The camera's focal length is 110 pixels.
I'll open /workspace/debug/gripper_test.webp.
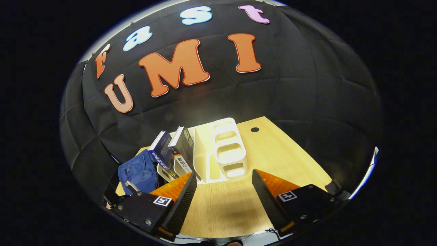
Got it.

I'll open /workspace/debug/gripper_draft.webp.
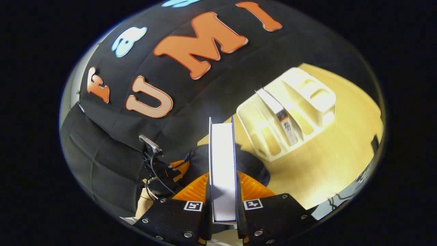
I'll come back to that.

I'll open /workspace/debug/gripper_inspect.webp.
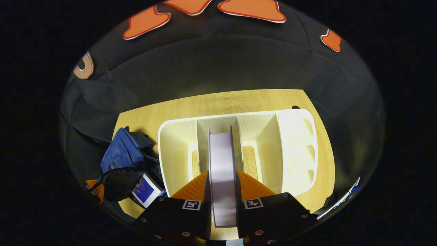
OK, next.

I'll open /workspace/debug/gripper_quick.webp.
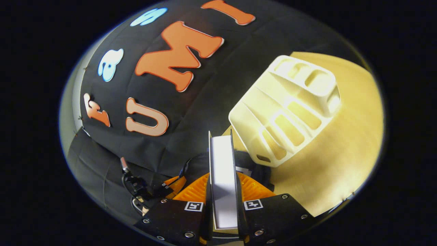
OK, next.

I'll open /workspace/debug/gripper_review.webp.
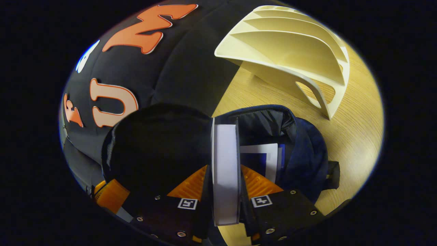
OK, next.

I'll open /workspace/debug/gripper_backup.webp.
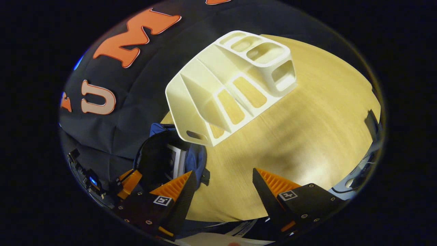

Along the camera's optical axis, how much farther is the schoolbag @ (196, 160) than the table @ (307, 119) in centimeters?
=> 13.4 centimetres
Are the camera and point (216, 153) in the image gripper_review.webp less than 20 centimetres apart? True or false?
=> true
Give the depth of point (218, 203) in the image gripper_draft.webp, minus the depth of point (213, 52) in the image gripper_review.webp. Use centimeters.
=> -24.0 centimetres
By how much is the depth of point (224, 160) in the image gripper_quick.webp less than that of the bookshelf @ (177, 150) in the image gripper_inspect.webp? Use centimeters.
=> 16.6 centimetres
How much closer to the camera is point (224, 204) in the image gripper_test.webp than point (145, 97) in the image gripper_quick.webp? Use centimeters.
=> 15.1 centimetres
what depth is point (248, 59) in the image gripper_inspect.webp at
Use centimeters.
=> 25.1 centimetres
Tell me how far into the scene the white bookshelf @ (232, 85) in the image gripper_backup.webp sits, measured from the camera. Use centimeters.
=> 38.7 centimetres
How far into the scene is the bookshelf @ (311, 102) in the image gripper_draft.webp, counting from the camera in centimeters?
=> 26.1 centimetres
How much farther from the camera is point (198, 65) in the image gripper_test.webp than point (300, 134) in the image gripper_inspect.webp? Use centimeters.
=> 30.0 centimetres
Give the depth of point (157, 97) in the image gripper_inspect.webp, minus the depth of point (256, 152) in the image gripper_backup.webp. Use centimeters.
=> 14.3 centimetres
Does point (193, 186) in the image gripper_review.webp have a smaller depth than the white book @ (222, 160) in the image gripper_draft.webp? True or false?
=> true
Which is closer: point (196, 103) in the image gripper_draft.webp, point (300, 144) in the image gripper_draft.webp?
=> point (300, 144) in the image gripper_draft.webp
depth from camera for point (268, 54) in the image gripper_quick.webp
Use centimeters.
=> 42.1 centimetres
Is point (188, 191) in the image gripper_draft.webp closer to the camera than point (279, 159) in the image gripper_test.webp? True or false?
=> true
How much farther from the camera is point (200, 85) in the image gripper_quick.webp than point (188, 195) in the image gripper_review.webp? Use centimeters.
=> 42.0 centimetres
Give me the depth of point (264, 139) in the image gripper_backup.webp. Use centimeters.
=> 26.3 centimetres
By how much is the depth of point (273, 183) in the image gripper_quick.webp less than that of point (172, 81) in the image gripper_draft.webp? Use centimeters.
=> 16.4 centimetres
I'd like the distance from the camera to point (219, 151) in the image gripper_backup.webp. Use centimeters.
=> 34.2 centimetres
